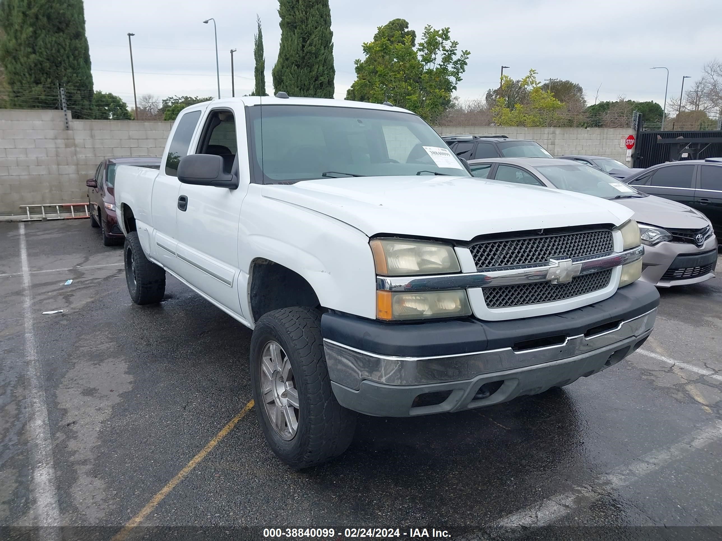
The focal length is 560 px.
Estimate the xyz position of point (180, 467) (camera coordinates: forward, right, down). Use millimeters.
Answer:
(3033, -978, 1072)

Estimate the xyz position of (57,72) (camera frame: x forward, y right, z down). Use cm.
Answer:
(1783, -968, -634)

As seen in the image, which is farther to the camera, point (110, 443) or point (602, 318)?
point (110, 443)

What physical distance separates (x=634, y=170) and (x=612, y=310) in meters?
12.9

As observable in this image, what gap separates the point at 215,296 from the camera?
396 centimetres

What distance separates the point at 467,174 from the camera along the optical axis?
4.20 meters

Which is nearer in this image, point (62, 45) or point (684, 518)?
point (684, 518)

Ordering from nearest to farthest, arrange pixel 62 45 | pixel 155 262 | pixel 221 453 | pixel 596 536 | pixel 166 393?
1. pixel 596 536
2. pixel 221 453
3. pixel 166 393
4. pixel 155 262
5. pixel 62 45

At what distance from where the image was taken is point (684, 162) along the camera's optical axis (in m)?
9.28

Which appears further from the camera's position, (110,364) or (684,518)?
(110,364)

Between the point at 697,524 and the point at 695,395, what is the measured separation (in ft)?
5.31

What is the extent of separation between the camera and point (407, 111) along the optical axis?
15.1ft

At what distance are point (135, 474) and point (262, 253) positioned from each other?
4.43 ft

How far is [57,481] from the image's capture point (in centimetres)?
293

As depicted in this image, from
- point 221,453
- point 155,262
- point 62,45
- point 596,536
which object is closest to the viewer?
point 596,536

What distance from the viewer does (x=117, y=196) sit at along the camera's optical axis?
21.0 ft

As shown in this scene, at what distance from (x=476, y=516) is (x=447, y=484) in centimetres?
28

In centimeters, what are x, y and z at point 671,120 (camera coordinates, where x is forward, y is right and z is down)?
(4078, 2270, -1095)

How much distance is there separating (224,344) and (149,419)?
4.74 ft

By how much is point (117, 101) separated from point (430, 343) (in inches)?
1284

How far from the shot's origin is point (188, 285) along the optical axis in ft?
15.2

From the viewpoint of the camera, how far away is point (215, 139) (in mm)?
4309

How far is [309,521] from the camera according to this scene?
2572mm
